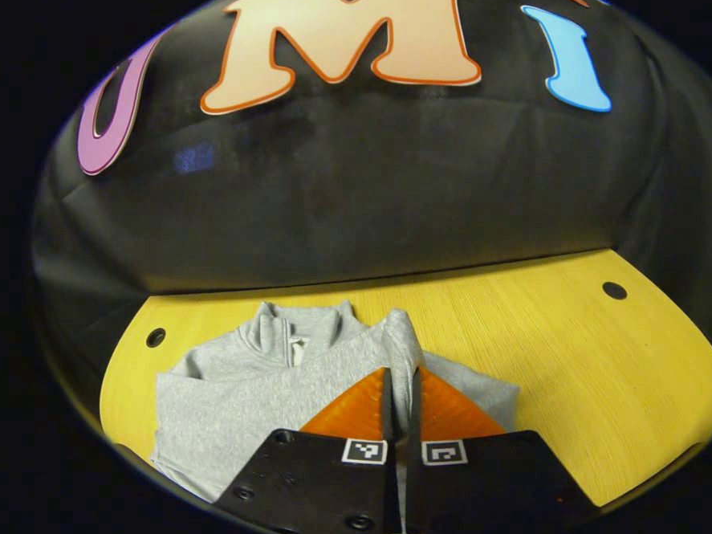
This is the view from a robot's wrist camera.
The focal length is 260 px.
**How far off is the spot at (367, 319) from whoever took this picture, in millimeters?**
About 380 mm.

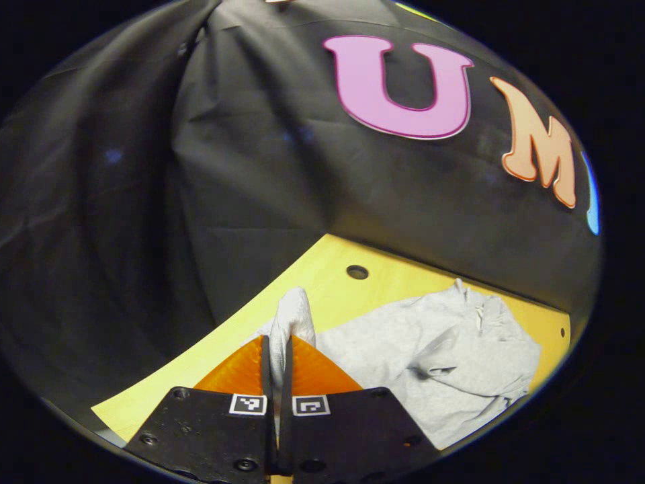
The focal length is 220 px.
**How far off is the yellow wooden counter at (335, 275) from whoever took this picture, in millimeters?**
About 452 mm.

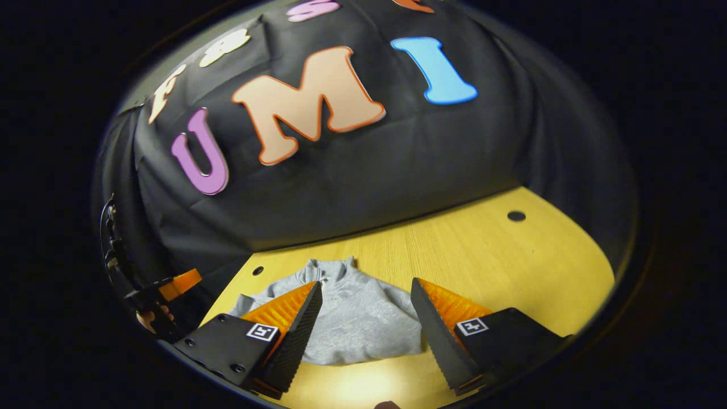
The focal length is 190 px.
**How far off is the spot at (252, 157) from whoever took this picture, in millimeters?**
About 406 mm.

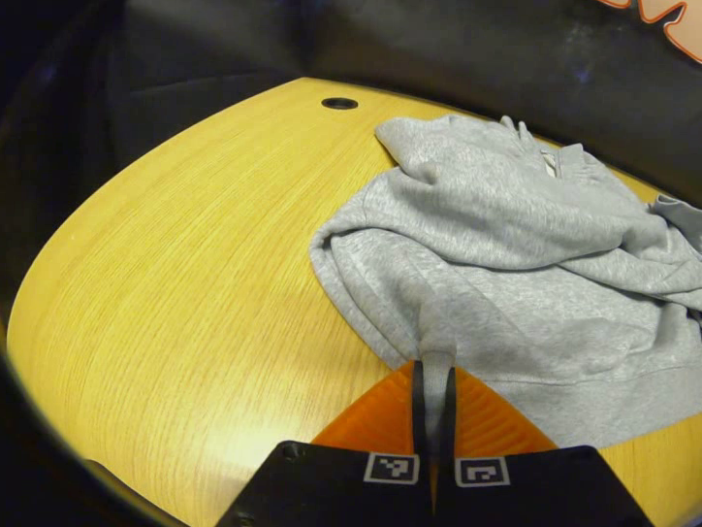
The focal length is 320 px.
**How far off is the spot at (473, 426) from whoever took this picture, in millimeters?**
About 87 mm.

